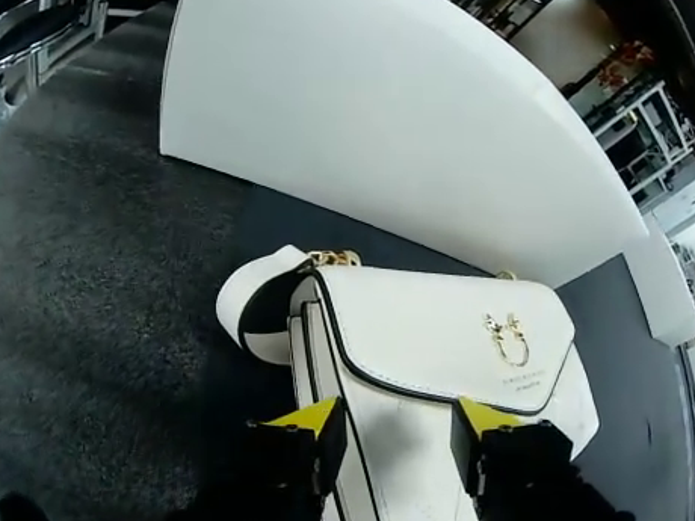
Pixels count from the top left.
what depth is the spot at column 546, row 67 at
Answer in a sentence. The camera sees the spot at column 546, row 67 at a depth of 300.1 cm.
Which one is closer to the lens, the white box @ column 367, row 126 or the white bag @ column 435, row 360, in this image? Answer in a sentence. Comparing the white box @ column 367, row 126 and the white bag @ column 435, row 360, the smaller distance from the camera belongs to the white bag.
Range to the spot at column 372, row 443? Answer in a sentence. The distance from the camera to the spot at column 372, row 443 is 9.5 cm.
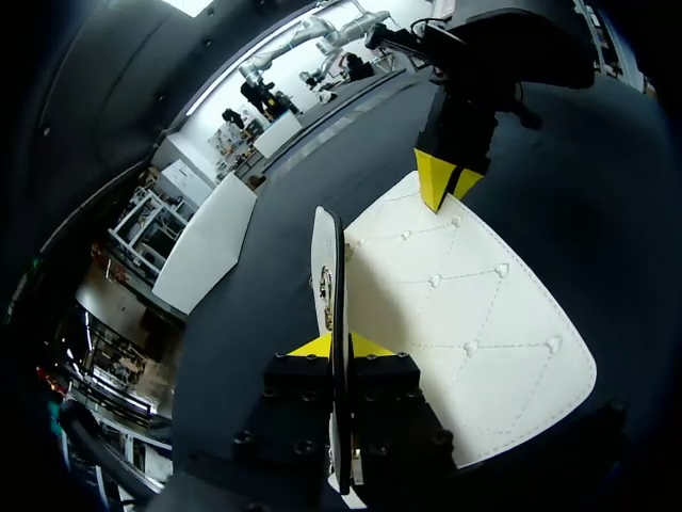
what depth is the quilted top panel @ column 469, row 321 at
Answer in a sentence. The camera sees the quilted top panel @ column 469, row 321 at a depth of 9.5 cm.
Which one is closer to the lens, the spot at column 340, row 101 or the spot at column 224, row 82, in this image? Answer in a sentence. Comparing the spot at column 340, row 101 and the spot at column 224, row 82, the smaller distance from the camera belongs to the spot at column 340, row 101.
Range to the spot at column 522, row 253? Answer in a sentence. The distance from the camera to the spot at column 522, row 253 is 13.6 cm.
